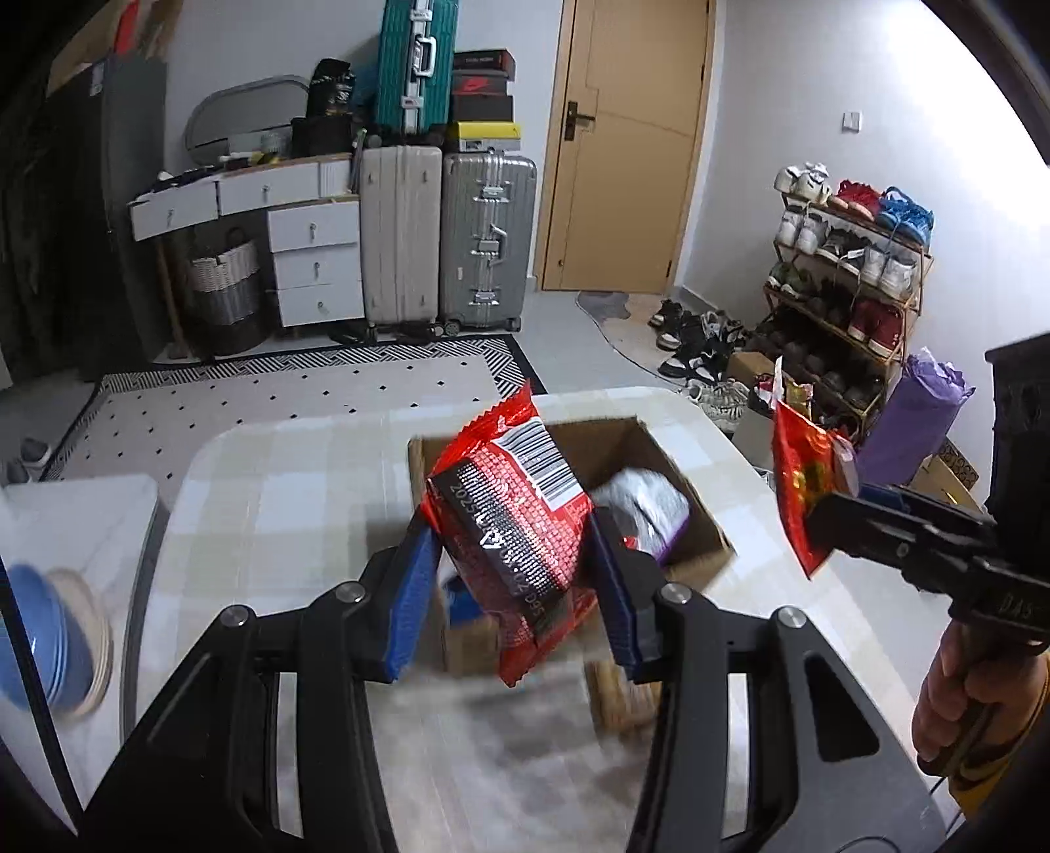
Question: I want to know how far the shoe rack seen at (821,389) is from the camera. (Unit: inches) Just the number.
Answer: 49.8

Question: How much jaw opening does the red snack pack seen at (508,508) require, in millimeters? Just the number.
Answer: 43

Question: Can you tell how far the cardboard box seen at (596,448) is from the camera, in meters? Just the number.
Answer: 0.349

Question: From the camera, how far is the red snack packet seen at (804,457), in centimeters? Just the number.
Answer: 11.6

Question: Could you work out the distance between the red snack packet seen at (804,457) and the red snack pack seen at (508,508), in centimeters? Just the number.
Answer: 10.4

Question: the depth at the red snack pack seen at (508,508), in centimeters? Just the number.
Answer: 10.8

